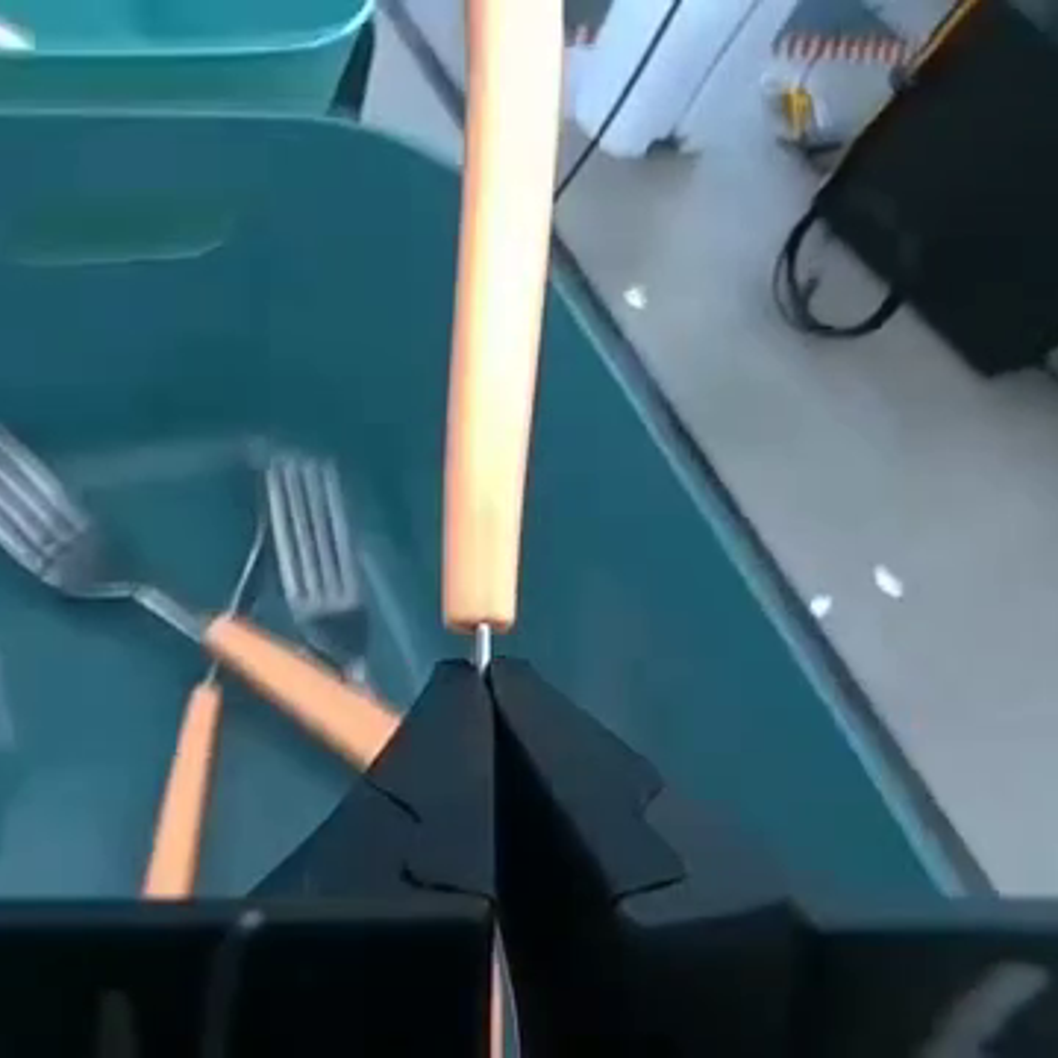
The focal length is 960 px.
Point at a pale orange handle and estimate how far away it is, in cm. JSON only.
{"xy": [512, 121], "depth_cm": 12.0}
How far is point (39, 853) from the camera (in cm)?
24.1
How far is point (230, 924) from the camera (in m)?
0.035
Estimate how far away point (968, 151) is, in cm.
185.6
